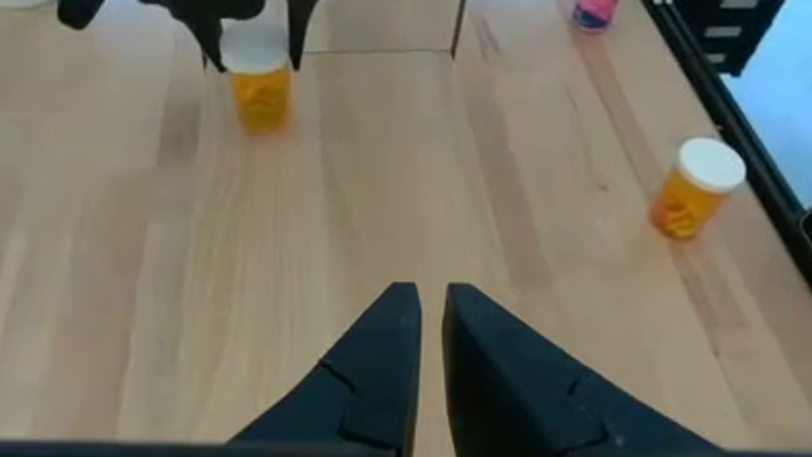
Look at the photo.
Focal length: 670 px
If the like-coloured bottle located at (695, 188) were nudged slightly to the left from the camera's view, would the like-coloured bottle located at (695, 188) and the orange bottle located at (260, 91) end up closer together or further apart?

closer together

Looking at this photo's reflection in a mirror, which side of the picture is the orange bottle located at (260, 91) on, right or left?

right

Sweeping a ruler's edge bottom-to-top across the picture, which object does it meet first, the orange bottle located at (260, 91) or the like-coloured bottle located at (695, 188)?

the like-coloured bottle

